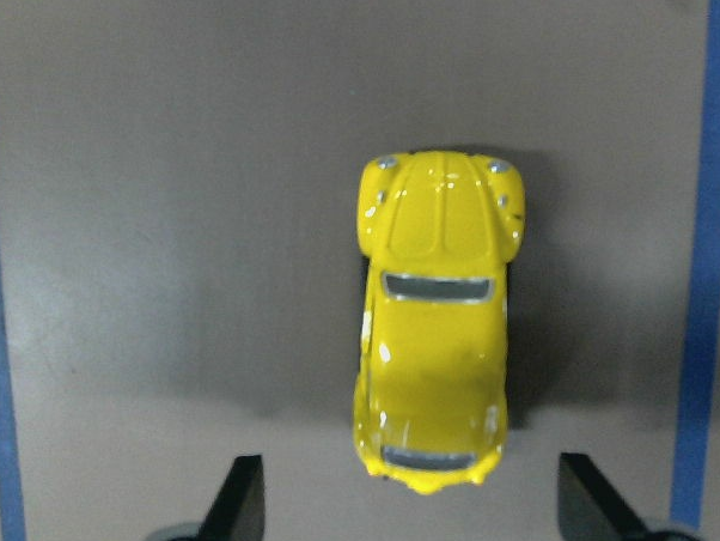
the point at [160, 441] camera distance	20.4 cm.
viewer distance to the point at [258, 289]	19.3 cm.
the point at [477, 327] to the point at [329, 206] straight line	6.7 cm.
farther target (the point at [329, 206], the point at [569, 535])	The point at [329, 206].
the point at [481, 40] camera distance	17.5 cm.
extra depth of the point at [700, 463] over the point at [477, 327]	3.5 cm.
